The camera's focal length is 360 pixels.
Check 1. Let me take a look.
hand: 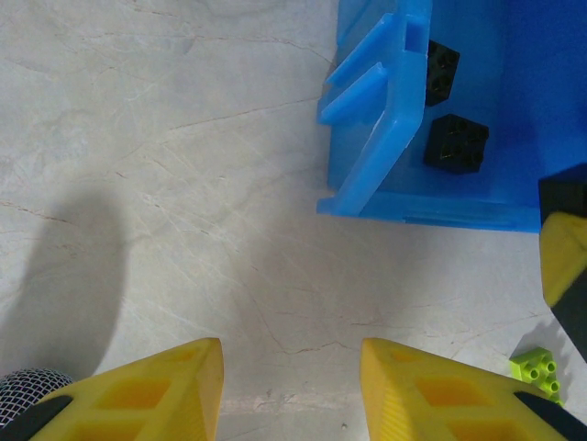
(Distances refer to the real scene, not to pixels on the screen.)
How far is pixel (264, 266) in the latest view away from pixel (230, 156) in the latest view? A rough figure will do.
approx. 73 mm
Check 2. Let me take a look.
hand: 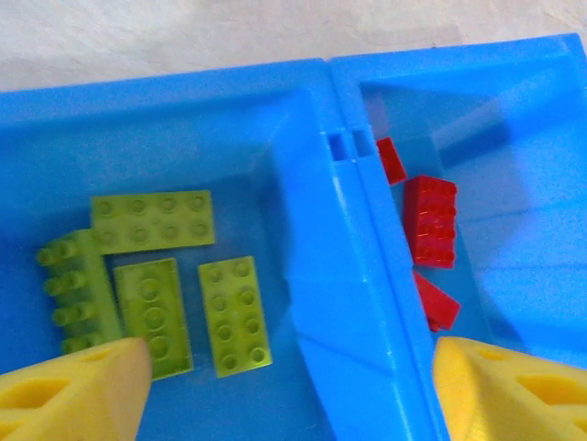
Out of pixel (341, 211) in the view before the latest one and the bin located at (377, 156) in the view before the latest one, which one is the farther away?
pixel (341, 211) in the view before the latest one
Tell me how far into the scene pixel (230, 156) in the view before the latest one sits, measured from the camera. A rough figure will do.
approx. 226 mm
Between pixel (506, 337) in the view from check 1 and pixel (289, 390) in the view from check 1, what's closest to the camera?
pixel (289, 390) in the view from check 1
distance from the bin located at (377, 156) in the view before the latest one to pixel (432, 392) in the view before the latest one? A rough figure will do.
approx. 95 mm
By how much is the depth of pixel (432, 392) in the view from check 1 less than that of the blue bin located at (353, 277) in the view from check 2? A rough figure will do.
75 mm
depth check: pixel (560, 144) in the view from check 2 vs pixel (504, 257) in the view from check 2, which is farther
pixel (504, 257) in the view from check 2
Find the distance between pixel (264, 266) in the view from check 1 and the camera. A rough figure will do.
approx. 233 mm
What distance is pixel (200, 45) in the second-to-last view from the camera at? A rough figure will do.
approx. 220 mm
